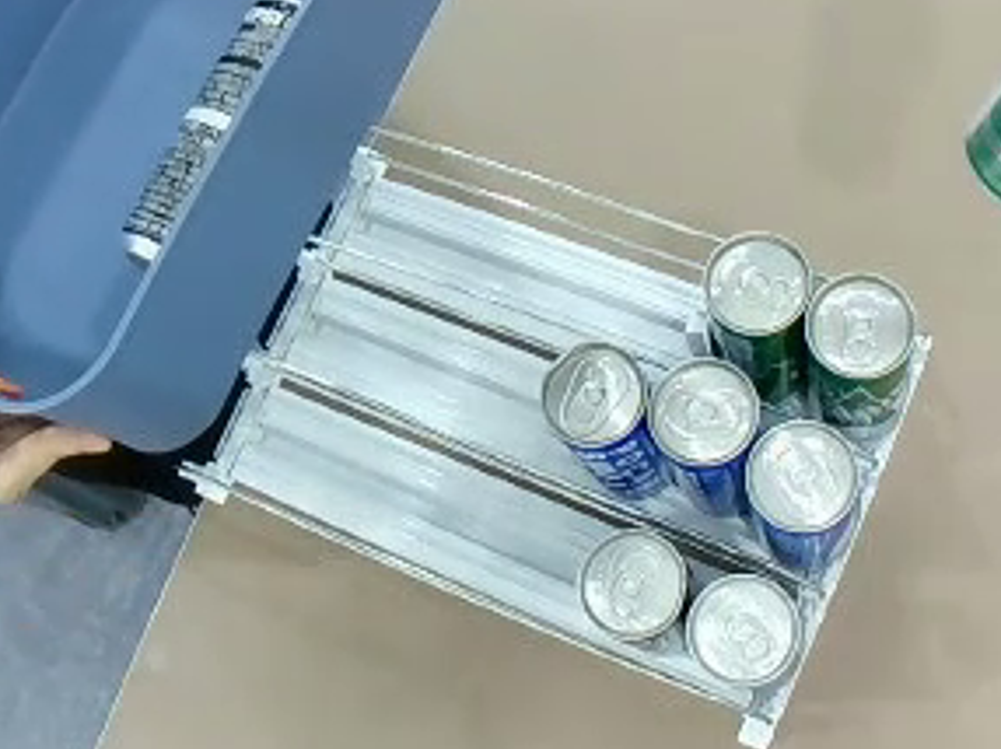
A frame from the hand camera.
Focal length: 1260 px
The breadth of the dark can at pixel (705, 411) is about 4.6 centimetres.
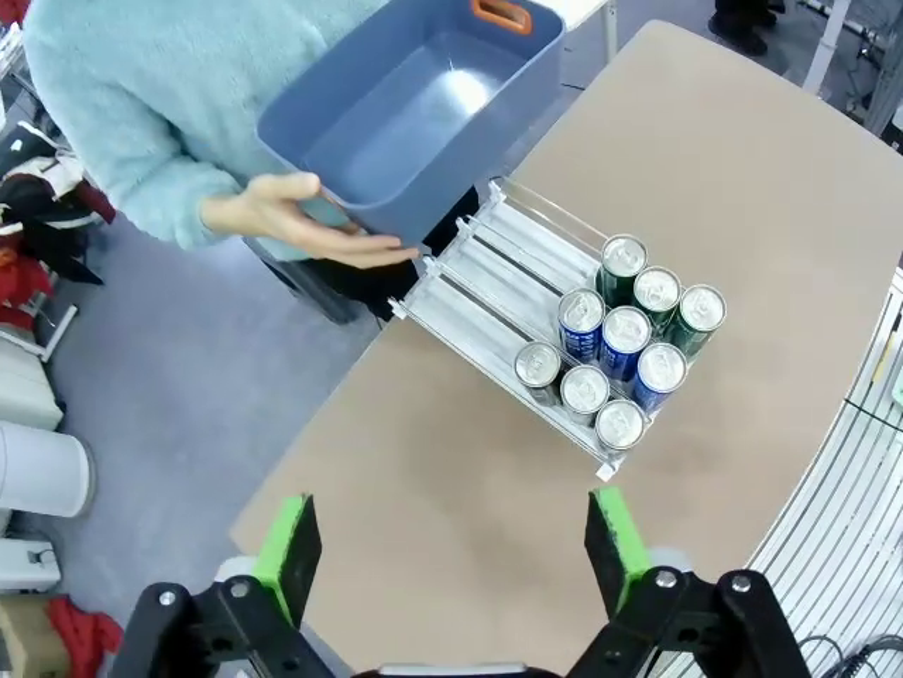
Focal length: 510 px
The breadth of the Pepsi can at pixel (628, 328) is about 4.3 centimetres.
